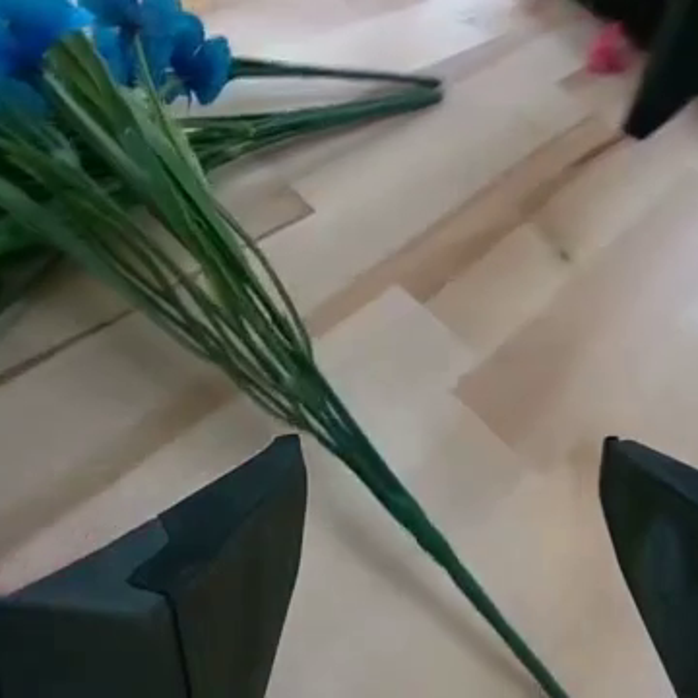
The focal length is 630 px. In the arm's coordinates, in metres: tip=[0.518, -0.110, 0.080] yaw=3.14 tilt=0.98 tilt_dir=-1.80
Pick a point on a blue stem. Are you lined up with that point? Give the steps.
Blue stem: at (359, 466)
Going straight down, the gripper lands at: (346, 579)
Error right in the picture ≈ -0.004 m
Error up in the picture ≈ 0.023 m
Picture right, in the arm's axes = (cos(yaw), sin(yaw)) = (cos(3.14), sin(3.14)) = (-1.000, 0.002)
Picture up, in the arm's axes = (-sin(yaw), cos(yaw)) = (-0.002, -1.000)
Move = error right · picture right + error up · picture up = -0.004 · (-1.000, 0.002) + 0.023 · (-0.002, -1.000) = (0.004, -0.023) m
New position = tip + move = (0.518, -0.110) + (0.004, -0.023) = (0.522, -0.133) m
Distance to move = √(0.004² + (-0.023)²) = 0.023 m
Lined up (within 0.02 m)? 0.023 ≥ 0.02, so no
